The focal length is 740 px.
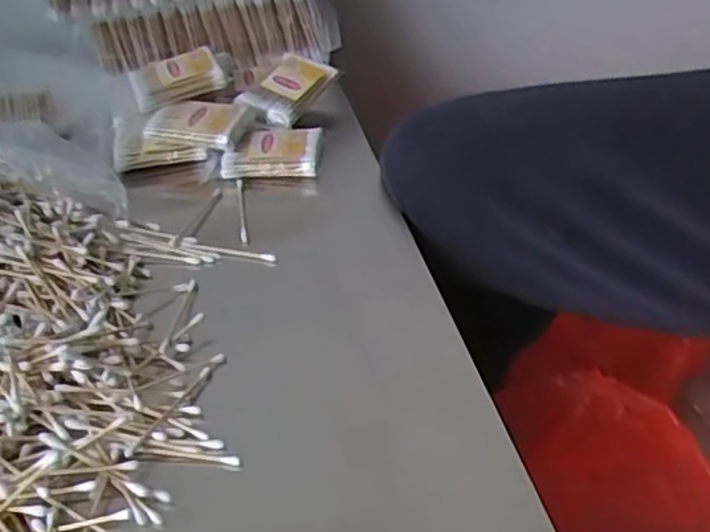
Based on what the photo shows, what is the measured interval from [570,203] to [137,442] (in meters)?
0.284

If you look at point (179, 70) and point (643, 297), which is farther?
point (179, 70)

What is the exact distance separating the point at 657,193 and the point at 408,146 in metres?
0.163

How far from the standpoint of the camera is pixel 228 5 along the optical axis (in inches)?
25.21

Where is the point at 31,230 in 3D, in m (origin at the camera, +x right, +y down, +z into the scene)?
(-0.212, -0.023, 0.485)

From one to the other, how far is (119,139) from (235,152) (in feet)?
0.351

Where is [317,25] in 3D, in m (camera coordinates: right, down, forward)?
(-0.034, -0.213, 0.658)

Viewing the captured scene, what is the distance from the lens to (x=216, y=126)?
1.858 ft

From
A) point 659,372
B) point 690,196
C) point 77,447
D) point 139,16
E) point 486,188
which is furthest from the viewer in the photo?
point 659,372

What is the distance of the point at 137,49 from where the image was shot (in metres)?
0.670

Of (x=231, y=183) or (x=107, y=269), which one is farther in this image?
(x=231, y=183)

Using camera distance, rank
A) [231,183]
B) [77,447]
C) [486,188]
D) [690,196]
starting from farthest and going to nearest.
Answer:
1. [231,183]
2. [486,188]
3. [690,196]
4. [77,447]

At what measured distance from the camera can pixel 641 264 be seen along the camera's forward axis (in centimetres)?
43.7

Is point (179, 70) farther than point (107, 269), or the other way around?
point (179, 70)

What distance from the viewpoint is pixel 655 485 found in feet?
2.159

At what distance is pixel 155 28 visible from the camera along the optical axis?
2.147ft

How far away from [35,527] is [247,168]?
0.978 ft

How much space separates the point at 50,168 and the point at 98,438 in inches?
8.68

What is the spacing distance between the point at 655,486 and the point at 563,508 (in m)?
0.084

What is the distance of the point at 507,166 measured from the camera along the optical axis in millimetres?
471

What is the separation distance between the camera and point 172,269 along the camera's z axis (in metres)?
0.500

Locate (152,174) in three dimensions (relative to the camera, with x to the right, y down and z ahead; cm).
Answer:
(-16.2, -7.4, 59.4)

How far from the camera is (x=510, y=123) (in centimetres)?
48.3
